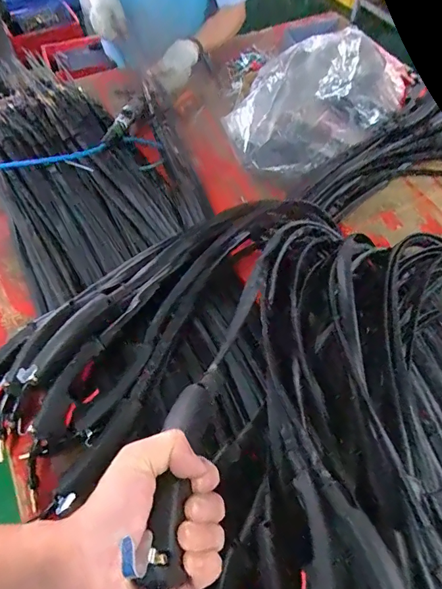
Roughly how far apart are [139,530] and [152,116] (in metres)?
0.978

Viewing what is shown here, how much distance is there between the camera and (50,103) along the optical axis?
97.3cm

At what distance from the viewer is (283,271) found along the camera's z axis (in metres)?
0.701

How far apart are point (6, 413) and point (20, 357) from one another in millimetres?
87

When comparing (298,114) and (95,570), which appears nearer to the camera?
(95,570)

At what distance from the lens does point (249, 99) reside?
0.907 meters

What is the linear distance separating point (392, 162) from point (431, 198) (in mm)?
119

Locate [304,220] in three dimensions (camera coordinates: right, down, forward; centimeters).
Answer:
(15.2, -13.5, 77.4)

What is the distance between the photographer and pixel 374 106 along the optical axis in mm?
979

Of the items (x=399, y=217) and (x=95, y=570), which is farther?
(x=399, y=217)

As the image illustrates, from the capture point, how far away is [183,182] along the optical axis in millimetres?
994

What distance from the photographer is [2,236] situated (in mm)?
864

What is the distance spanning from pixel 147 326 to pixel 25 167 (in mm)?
441

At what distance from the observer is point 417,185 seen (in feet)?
3.165

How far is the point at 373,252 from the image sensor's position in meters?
0.772

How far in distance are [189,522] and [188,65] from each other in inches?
41.40

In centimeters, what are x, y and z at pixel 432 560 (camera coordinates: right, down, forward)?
(24.1, 30.4, 48.3)

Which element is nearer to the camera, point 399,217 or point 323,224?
point 323,224

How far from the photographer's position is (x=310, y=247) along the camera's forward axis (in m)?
0.748

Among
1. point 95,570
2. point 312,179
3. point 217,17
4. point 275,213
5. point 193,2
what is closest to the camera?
point 95,570

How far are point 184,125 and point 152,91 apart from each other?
107 mm

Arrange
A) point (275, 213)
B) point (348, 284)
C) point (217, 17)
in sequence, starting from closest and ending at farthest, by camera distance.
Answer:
point (348, 284)
point (275, 213)
point (217, 17)

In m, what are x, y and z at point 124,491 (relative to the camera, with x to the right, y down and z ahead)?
(-0.063, 0.128, 0.276)
